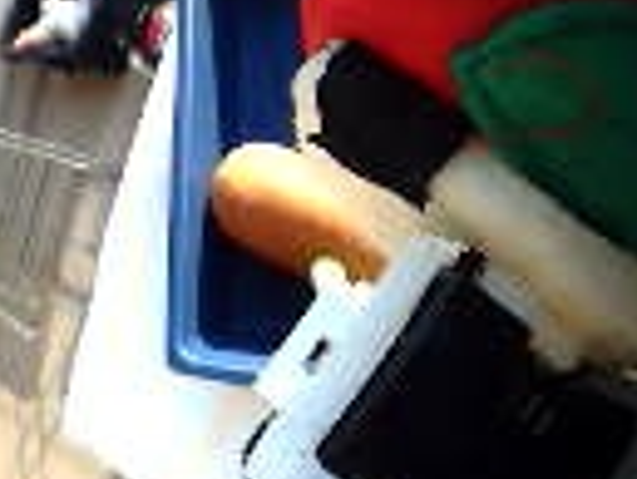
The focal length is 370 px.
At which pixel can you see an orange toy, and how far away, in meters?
(303,219), 0.243 meters

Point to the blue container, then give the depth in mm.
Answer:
(214,37), 289 mm

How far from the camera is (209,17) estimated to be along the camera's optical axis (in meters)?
0.28

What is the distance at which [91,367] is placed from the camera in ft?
1.09

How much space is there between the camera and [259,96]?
1.112ft

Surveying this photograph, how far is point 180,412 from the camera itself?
32.5 centimetres

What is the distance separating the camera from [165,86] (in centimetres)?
35.0

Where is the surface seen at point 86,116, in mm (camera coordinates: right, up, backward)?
(-778, 496, -1186)

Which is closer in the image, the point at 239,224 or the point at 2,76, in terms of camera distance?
the point at 239,224

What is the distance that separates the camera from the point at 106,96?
118.6 cm

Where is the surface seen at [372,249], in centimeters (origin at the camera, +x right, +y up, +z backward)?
(3.3, -0.5, -24.1)

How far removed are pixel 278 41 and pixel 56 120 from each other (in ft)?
4.22

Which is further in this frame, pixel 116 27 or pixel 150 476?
pixel 116 27

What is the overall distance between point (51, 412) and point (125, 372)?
50.65 inches

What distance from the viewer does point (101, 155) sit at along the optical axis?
3.845 ft

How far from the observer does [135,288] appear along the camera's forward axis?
0.34 m

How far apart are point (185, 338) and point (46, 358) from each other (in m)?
1.36

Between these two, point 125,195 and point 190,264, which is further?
point 125,195

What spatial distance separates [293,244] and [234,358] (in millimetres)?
90
